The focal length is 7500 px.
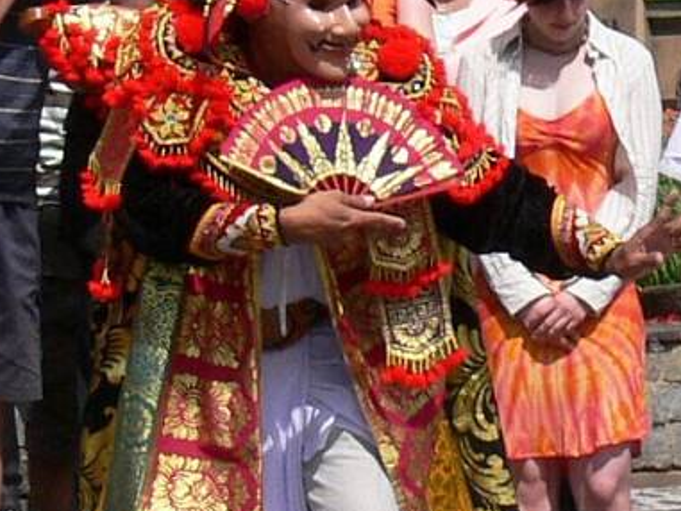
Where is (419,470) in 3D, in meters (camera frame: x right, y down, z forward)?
(0.16, 0.45, 15.57)

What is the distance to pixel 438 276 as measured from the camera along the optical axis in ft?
51.0

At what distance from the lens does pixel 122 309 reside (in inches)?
618

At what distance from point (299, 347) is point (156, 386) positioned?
0.32 meters

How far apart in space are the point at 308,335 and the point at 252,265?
25 cm

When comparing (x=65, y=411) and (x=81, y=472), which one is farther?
(x=65, y=411)

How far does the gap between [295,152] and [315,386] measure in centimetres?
60

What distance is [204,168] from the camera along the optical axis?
49.9 ft

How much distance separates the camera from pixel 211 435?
15411mm

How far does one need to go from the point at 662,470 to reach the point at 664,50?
1660 centimetres

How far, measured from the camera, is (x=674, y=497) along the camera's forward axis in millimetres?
30429

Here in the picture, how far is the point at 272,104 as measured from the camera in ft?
50.1

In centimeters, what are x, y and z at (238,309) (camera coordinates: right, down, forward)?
(-21, 11, 1544)

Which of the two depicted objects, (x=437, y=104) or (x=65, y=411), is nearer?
(x=437, y=104)

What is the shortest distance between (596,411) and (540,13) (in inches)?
41.3

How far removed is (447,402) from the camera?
51.9 feet

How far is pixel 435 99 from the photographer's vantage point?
1558 cm

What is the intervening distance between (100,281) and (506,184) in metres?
0.87

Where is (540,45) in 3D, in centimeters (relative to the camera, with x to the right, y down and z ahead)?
(52, -55, 1955)

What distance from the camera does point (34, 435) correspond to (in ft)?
63.1
